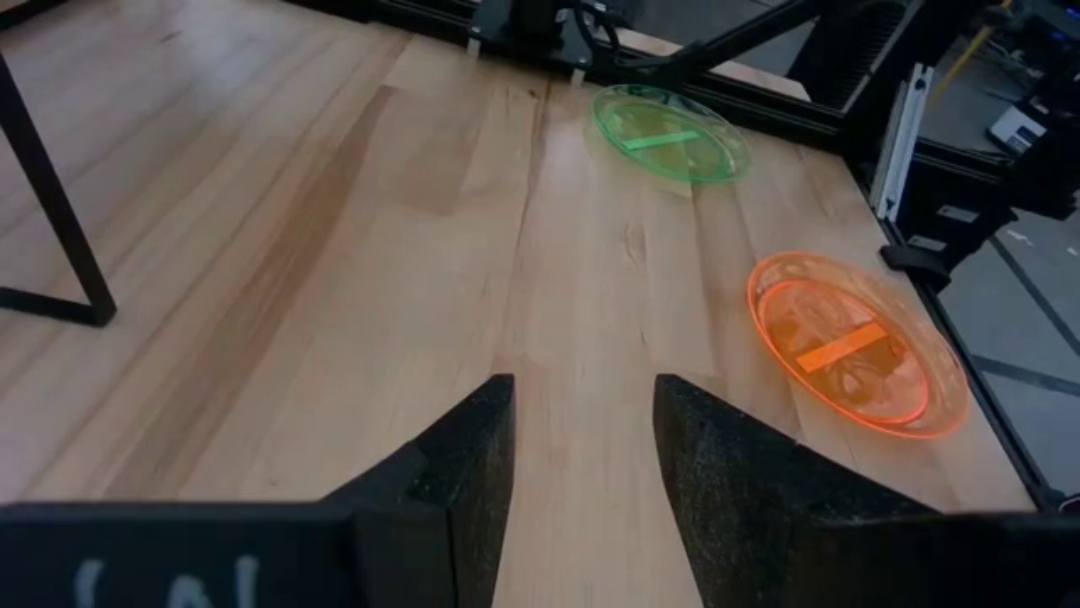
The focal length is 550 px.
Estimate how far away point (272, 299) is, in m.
0.29
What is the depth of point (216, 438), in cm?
23.4
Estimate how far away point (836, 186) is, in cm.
54.7
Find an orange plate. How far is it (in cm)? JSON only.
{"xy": [861, 352], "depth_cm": 37.8}
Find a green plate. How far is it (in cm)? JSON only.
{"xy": [658, 125], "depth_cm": 52.9}
